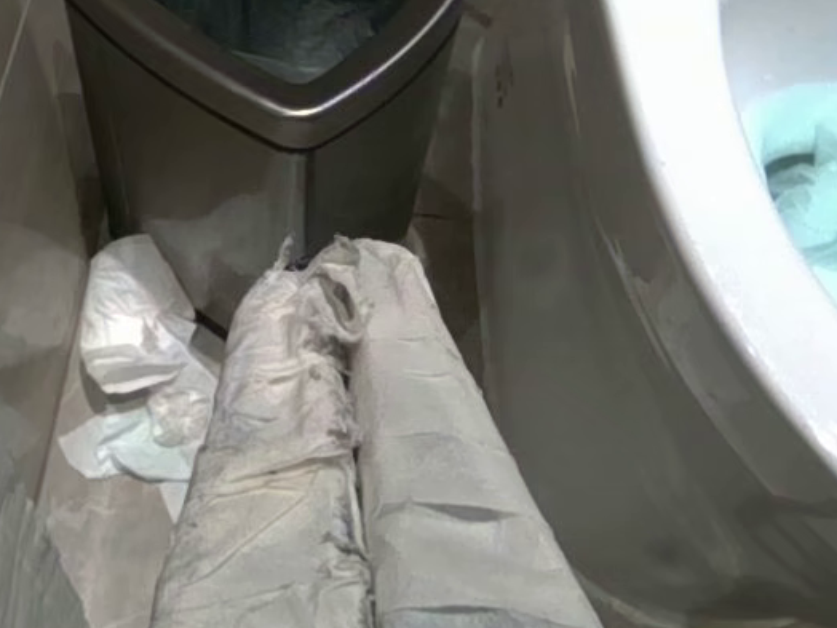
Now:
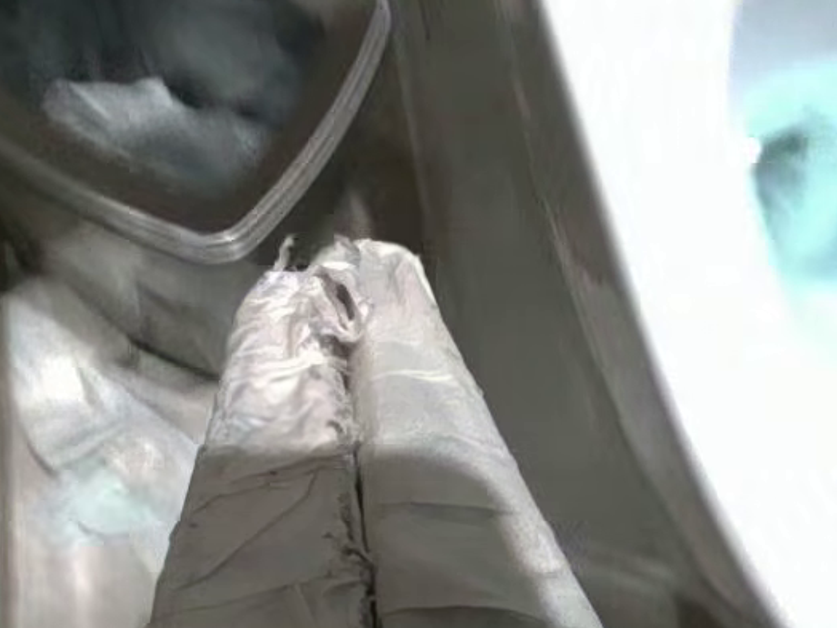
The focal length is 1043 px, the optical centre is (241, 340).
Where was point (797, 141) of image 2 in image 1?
[808, 155]
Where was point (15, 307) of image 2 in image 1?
[100, 265]
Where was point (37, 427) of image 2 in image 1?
[96, 359]
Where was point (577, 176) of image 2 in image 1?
[591, 16]
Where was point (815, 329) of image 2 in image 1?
[807, 299]
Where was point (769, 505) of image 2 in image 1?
[717, 235]
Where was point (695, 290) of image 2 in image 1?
[675, 88]
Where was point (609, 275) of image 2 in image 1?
[607, 78]
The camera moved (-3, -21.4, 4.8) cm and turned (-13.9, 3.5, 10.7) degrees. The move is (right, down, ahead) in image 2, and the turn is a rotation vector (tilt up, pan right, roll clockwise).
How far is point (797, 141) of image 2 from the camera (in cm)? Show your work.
Match in image 1: (808, 155)
Lens distortion: small
Corrected for the turn = (808, 155) rotated by (13.9, -3.5, -10.7) degrees = (703, -218)
Disparity in y = -218 - 141 = -359 px
Pixels from centre = -218 - 340 = -558 px
Depth = (focal length × move down - pixels from centre × move ahead) / disparity = (1043 × (-21.4) - (-558) × 4.8) / (-359) = (-22320.2 - (-2678.4)) / (-359) = -19641.8 / (-359) = 54.7 cm
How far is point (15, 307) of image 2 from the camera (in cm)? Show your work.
Match in image 1: (100, 265)
Lens distortion: small
Corrected for the turn = (100, 265) rotated by (13.9, -3.5, -10.7) degrees = (-10, 36)
Disparity in y = 36 - 307 = -271 px
Pixels from centre = 36 - 340 = -304 px
Depth = (focal length × move down - pixels from centre × move ahead) / disparity = (1043 × (-21.4) - (-304) × 4.8) / (-271) = (-22320.2 - (-1459.2)) / (-271) = -20861 / (-271) = 77.0 cm
